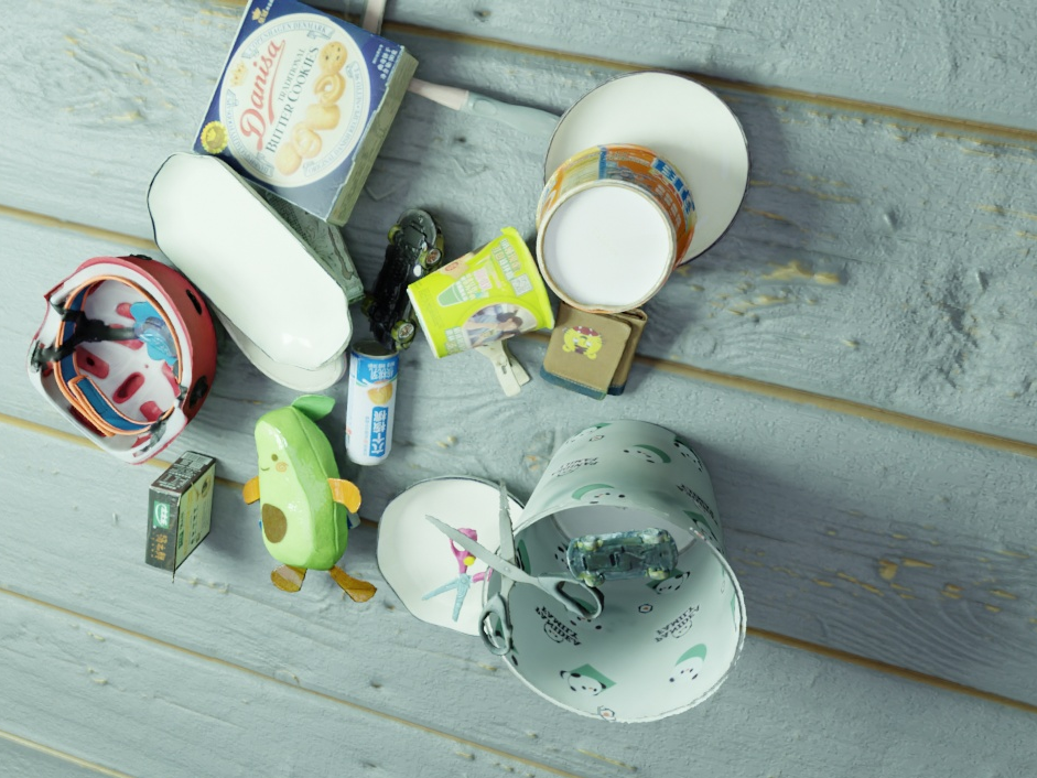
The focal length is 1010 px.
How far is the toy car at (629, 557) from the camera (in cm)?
85.2
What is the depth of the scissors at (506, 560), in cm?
90.6
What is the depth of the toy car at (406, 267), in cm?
107.8
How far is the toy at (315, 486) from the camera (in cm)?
116.8
